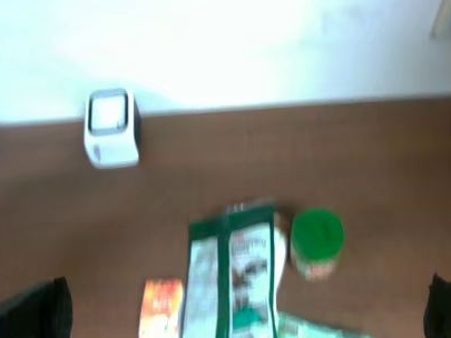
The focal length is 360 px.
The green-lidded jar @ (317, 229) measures 6.3 cm across.
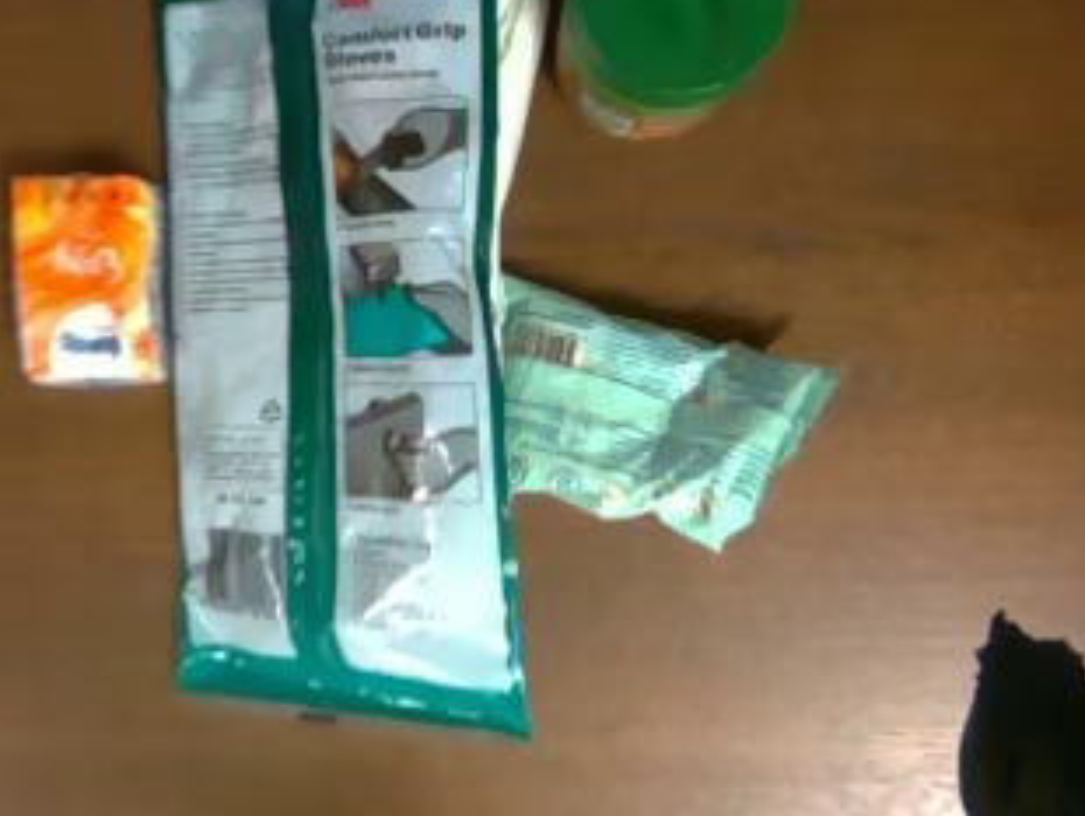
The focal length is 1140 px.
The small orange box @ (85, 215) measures 5.3 cm across.
